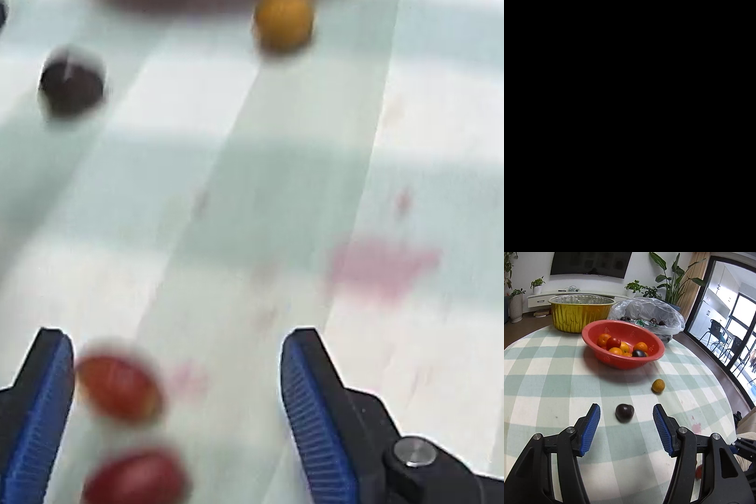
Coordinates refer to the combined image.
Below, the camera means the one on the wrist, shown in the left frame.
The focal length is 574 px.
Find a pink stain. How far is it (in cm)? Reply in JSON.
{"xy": [383, 267], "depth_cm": 16.1}
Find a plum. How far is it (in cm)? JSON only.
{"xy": [72, 85], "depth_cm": 23.4}
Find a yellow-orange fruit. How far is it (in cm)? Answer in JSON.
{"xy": [285, 20], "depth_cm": 22.4}
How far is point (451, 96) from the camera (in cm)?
19.9
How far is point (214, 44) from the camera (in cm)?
25.6
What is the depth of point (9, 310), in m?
0.186
